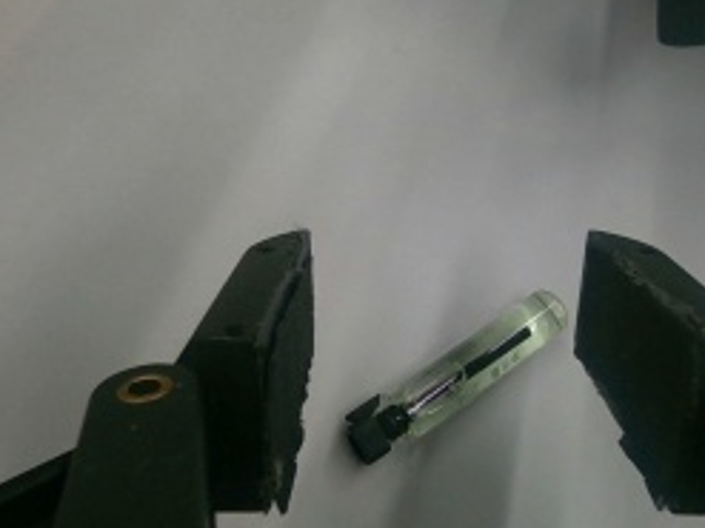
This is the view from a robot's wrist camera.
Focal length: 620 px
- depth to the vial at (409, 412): 0.116 m
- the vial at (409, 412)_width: 0.011 m
